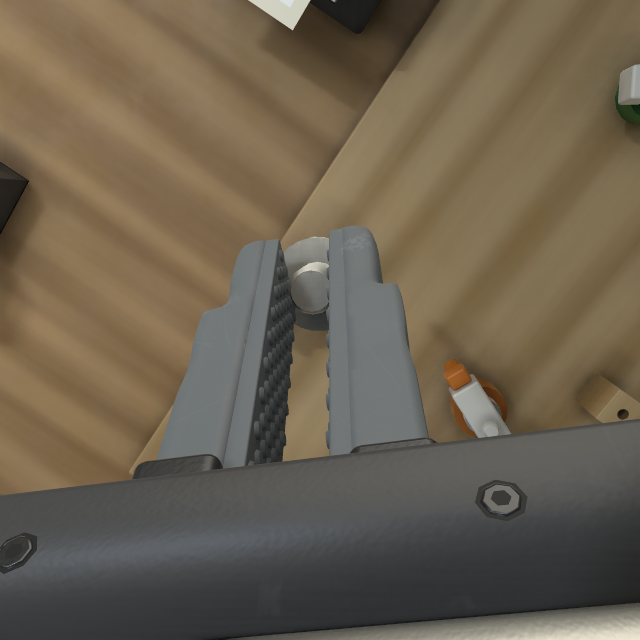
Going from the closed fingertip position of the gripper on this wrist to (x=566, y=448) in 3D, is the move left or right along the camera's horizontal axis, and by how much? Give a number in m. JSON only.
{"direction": "right", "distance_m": 0.027}

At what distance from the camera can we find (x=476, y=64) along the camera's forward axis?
0.39 meters

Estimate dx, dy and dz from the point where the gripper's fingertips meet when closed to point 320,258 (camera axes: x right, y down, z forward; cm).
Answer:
(0.2, -0.3, 0.6)

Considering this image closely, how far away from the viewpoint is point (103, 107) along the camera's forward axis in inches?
16.67

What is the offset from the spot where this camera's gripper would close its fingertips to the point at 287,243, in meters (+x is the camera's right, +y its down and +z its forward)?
(-0.020, -0.040, 0.269)

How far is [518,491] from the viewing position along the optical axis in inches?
2.31

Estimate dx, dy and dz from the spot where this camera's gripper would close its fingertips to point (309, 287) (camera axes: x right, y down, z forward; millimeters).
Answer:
(0, 5, -6)

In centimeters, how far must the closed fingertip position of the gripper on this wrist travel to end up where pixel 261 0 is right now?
24.5

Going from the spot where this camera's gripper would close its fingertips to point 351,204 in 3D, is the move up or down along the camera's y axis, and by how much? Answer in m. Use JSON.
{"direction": "up", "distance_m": 0.066}

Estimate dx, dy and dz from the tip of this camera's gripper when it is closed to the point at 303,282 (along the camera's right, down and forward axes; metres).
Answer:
(-0.002, 0.004, -0.007)

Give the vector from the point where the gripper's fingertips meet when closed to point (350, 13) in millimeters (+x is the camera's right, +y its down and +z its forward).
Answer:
(20, -171, 210)

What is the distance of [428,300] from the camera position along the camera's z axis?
0.42 m

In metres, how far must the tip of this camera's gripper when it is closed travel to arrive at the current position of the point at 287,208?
0.28

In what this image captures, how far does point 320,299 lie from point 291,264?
0.02 meters

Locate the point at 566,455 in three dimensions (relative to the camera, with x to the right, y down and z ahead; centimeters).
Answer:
(2.5, 1.4, 6.1)

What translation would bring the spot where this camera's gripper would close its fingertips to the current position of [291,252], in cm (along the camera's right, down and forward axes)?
(-0.5, -0.5, 0.7)

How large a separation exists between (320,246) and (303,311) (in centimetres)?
2.0

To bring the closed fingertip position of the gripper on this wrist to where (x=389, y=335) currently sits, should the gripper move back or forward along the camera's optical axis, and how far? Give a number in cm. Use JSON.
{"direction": "back", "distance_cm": 4.7}

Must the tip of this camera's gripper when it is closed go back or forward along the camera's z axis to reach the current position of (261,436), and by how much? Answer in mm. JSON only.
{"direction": "back", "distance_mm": 56}

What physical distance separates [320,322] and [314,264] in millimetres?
18
